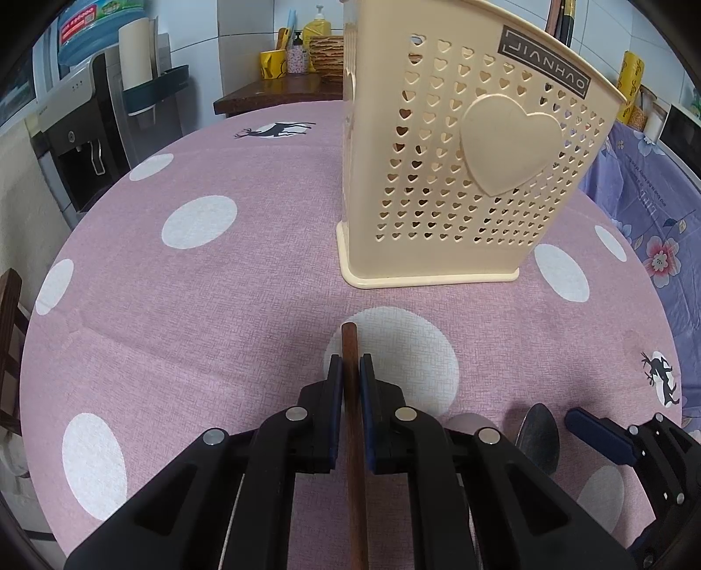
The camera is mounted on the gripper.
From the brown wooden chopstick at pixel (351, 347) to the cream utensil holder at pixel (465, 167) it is 9.8 centimeters.
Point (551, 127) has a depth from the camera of 7.5 centimeters.
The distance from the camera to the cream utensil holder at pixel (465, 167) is 9.7 centimeters.
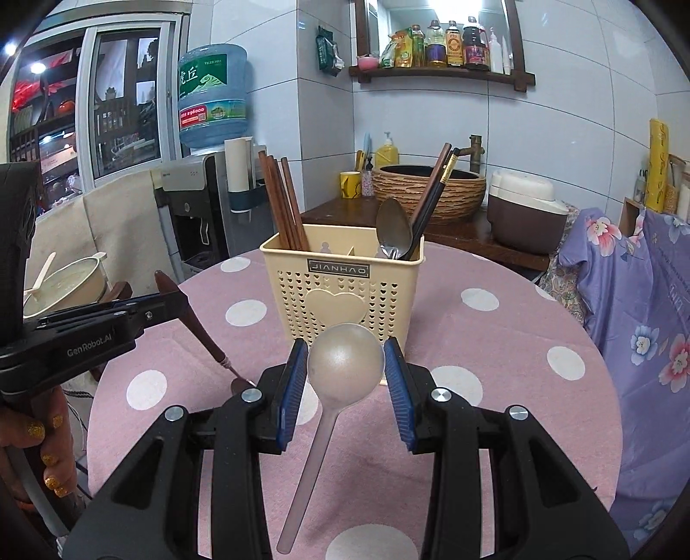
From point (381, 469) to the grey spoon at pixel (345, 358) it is 15.9 centimeters.
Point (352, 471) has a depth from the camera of 19.0 centimeters.
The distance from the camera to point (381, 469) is 19.1 centimeters.
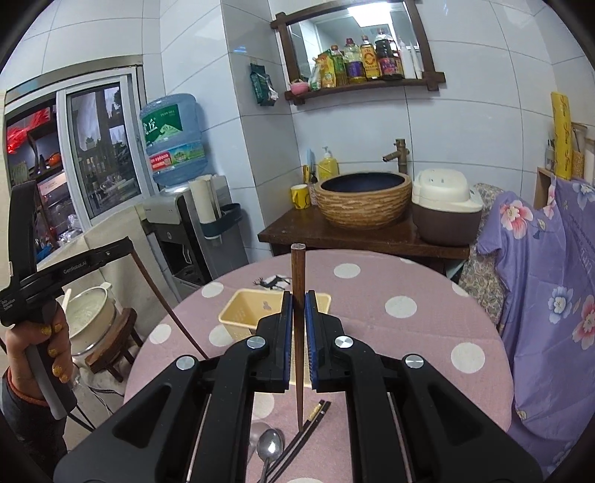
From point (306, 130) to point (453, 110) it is 74.8 centimeters.
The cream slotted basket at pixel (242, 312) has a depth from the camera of 33.0 centimeters.
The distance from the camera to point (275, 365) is 7.1 centimeters.
